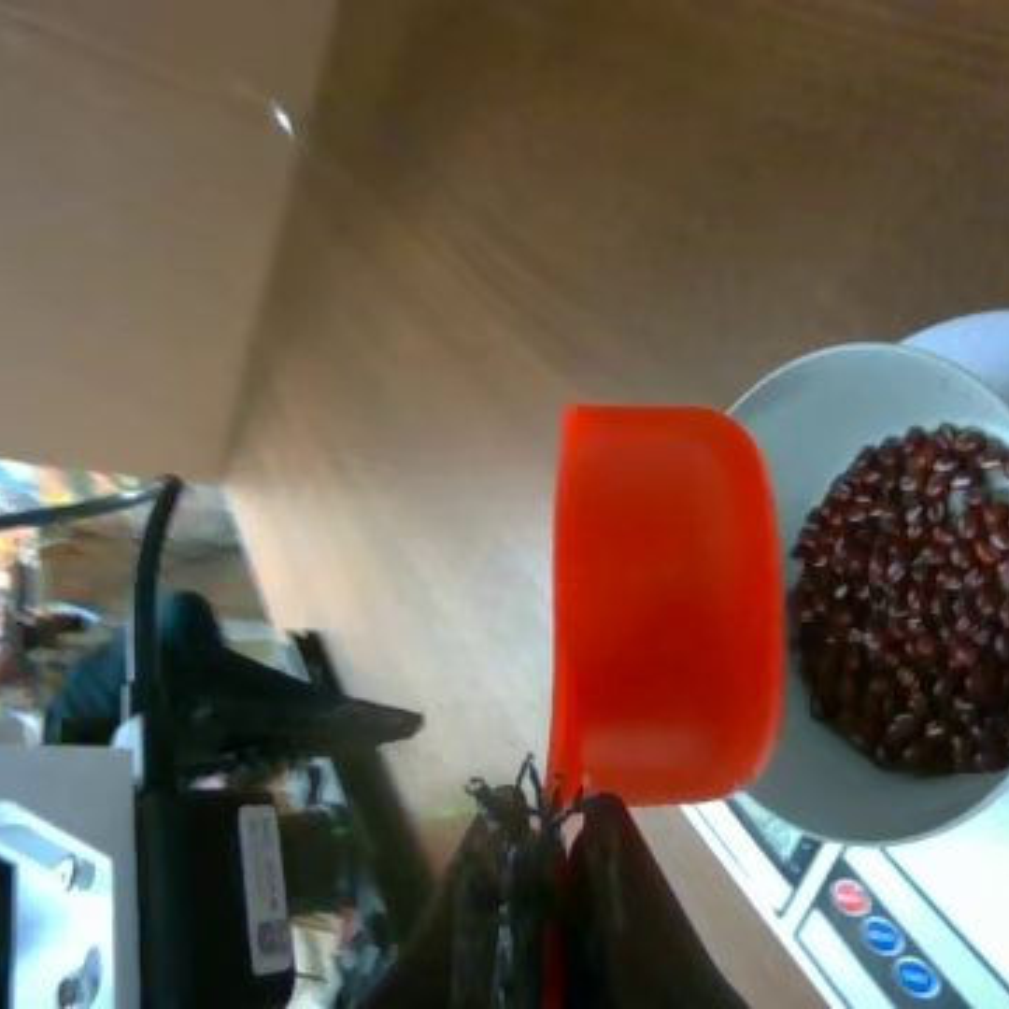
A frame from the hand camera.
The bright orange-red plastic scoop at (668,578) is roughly 1 inch across.
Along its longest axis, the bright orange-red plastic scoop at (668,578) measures 2 inches.
